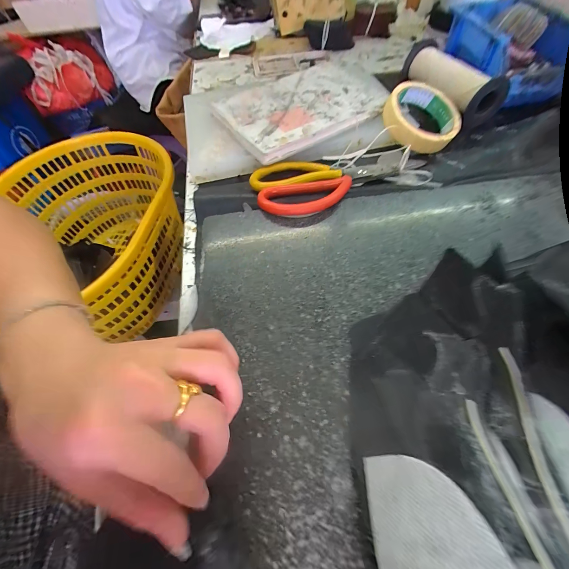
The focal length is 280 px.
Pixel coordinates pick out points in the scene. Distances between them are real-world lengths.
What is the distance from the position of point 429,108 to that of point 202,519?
49.8 cm

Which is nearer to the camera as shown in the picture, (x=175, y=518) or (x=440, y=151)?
(x=175, y=518)

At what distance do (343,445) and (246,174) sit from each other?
1.025 ft

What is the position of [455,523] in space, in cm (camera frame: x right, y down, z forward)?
(7.0, 9.8, 11.4)

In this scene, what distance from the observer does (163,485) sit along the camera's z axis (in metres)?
0.131

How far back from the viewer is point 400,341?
7.37 inches

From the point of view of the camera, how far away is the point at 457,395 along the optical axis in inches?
5.62

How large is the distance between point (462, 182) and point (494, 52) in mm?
223

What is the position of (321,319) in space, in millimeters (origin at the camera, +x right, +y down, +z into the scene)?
(29, 28, 221)

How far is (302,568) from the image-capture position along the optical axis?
14.7 cm

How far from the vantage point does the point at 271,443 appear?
17.8cm

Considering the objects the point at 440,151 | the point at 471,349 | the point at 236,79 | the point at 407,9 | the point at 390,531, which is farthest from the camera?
the point at 407,9

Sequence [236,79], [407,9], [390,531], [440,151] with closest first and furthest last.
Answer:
[390,531] < [440,151] < [236,79] < [407,9]

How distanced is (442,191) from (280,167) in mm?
186

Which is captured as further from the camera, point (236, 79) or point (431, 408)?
point (236, 79)

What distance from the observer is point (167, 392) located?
135 mm

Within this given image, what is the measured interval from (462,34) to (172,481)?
637mm

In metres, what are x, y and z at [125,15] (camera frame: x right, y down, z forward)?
(-0.455, -0.767, 0.796)

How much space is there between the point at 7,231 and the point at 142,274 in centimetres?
46.7

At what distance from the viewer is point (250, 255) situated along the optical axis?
260mm

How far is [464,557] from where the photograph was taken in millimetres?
108

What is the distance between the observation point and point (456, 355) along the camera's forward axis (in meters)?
0.158
